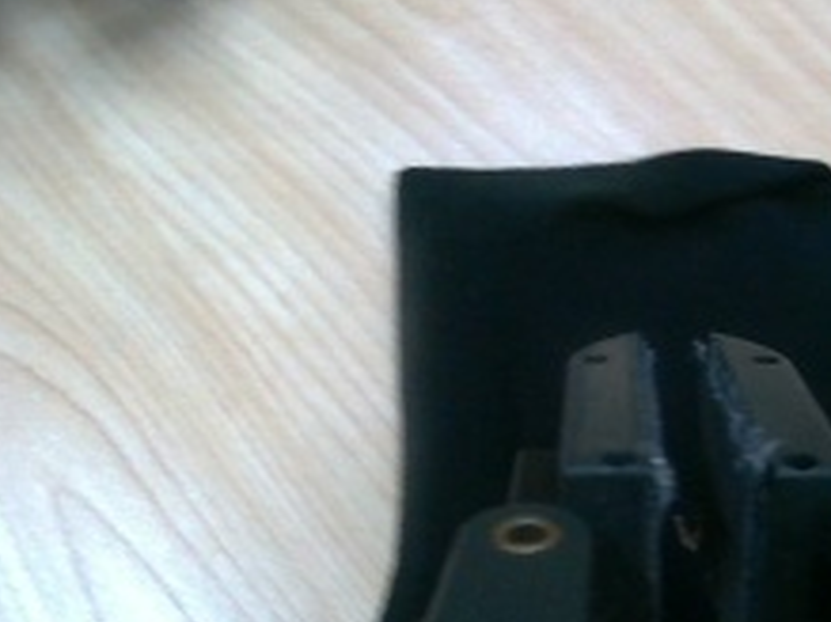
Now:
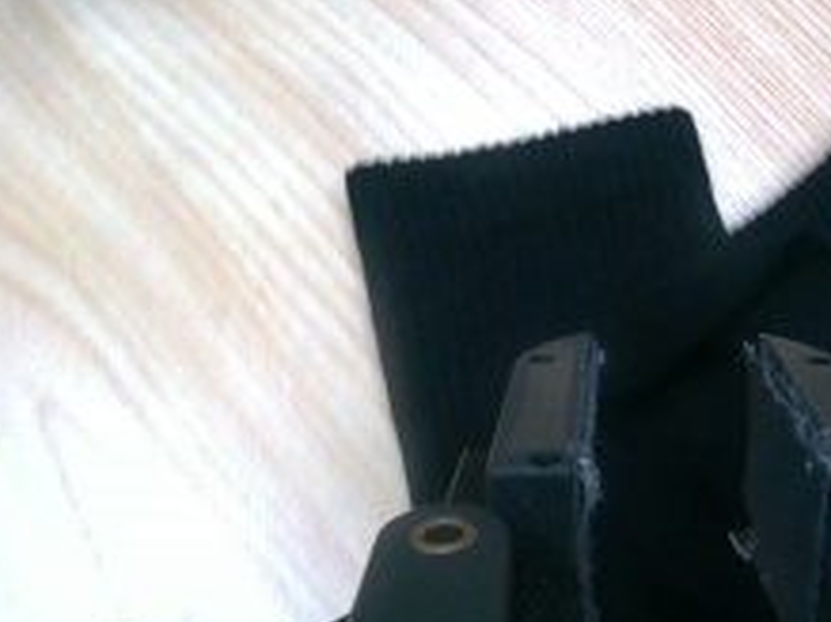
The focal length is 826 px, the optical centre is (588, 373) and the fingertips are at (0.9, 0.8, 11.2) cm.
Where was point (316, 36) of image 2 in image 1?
[325, 139]
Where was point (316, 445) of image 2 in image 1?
[321, 530]
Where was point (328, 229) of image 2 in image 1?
[331, 319]
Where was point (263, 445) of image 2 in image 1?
[270, 531]
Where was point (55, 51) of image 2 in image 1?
[78, 152]
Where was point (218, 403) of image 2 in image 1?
[227, 490]
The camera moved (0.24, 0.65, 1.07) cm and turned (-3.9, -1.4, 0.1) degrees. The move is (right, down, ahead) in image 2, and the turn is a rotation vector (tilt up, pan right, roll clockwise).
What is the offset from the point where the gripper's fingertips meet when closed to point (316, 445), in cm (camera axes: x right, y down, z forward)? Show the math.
In image 1: (321, 530)
Lens distortion: small
With the camera's turn undone = (321, 530) rotated by (3.9, 1.4, -0.1) degrees = (346, 472)
Parallax in x = 346 - 316 = 30 px
Pixels from centre = 346 - 588 = -242 px
Depth = (focal length × move right - pixels from centre × move ahead) / parallax = (826 × 0.24 - (-242) × 1.07) / 30 = (198.24 - (-258.94)) / 30 = 457.18 / 30 = 15.2 cm
Right of the camera = (x - centre x) × depth / focal length = (316 - 588) × 15.2 / 826 = -5.0 cm
Down from the camera = (y - centre y) × depth / focal length = (445 - 373) × 15.2 / 826 = 1.3 cm
Offset = (right, down, depth) - fingertips = (-5.0, 1.3, 15.2) - (0.9, 0.8, 11.2) = (-5.9, 0.5, 4.0) cm
Between the fingers? no
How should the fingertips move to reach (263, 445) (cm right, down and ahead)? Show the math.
In image 1: (270, 531)
Lens distortion: small
With the camera's turn undone = (270, 531) rotated by (3.9, 1.4, -0.1) degrees = (296, 473)
Parallax in x = 296 - 263 = 33 px
Pixels from centre = 296 - 588 = -292 px
Depth = (focal length × move right - pixels from centre × move ahead) / parallax = (826 × 0.24 - (-292) × 1.07) / 33 = (198.24 - (-312.44)) / 33 = 510.68 / 33 = 15.5 cm
Right of the camera = (x - centre x) × depth / focal length = (263 - 588) × 15.5 / 826 = -6.1 cm
Down from the camera = (y - centre y) × depth / focal length = (445 - 373) × 15.5 / 826 = 1.4 cm
Offset = (right, down, depth) - fingertips = (-6.1, 1.4, 15.5) - (0.9, 0.8, 11.2) = (-7.0, 0.6, 4.3) cm
Between the fingers? no
